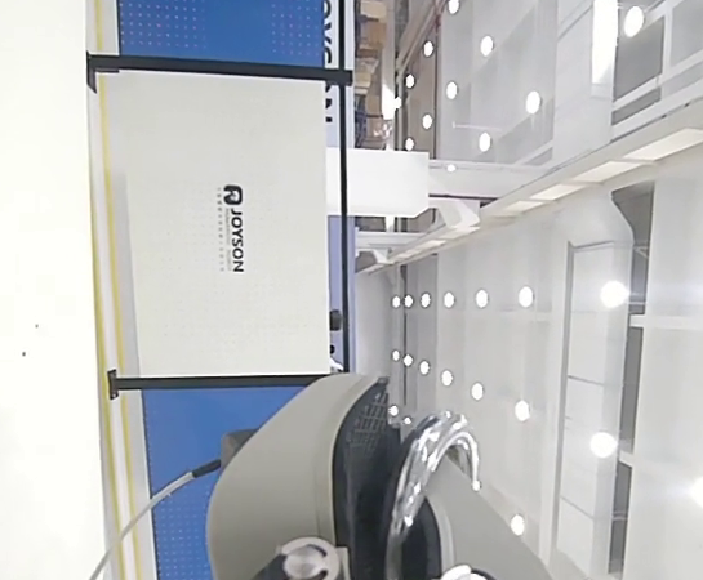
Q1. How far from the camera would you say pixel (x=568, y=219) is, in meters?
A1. Around 9.441 m.

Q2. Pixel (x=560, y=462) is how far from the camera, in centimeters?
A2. Around 895.7 cm.

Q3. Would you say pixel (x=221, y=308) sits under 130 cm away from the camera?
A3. No.

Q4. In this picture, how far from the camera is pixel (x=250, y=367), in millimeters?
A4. Around 3122 mm.

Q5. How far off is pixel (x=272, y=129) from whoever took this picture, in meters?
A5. Around 3.048 m.

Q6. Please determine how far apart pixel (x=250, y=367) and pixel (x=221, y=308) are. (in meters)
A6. Around 0.318 m.

